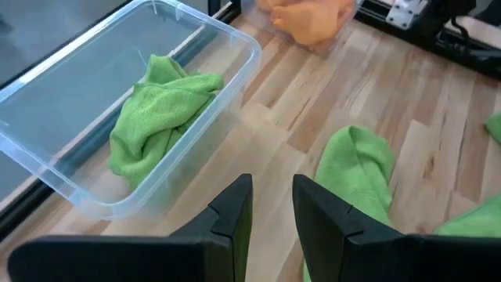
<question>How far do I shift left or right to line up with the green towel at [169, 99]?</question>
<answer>Approximately 109 millimetres to the left.</answer>
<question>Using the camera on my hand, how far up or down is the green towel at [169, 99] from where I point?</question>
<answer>I'd say 3 millimetres up.</answer>
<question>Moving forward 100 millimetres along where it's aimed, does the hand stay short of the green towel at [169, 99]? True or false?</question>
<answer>True.</answer>
